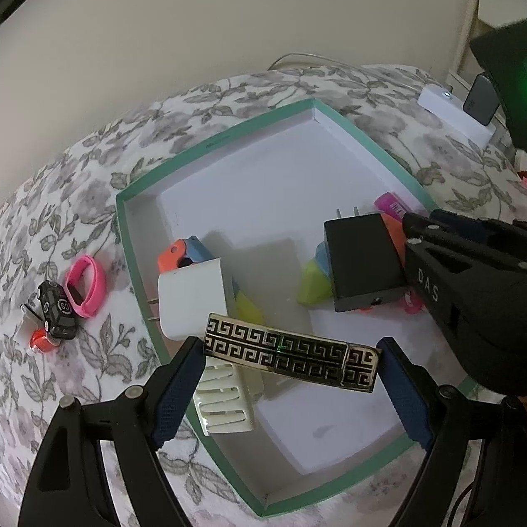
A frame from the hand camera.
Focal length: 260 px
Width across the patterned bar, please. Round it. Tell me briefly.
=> The true width of the patterned bar is 2 centimetres.
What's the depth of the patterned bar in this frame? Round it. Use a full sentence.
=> The distance between the lens and the patterned bar is 10 centimetres.
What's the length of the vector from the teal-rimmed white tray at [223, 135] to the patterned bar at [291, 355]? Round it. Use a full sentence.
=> Measured point to point, the teal-rimmed white tray and the patterned bar are 21 centimetres apart.
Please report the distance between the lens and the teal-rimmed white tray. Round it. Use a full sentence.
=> The scene depth at the teal-rimmed white tray is 22 centimetres.
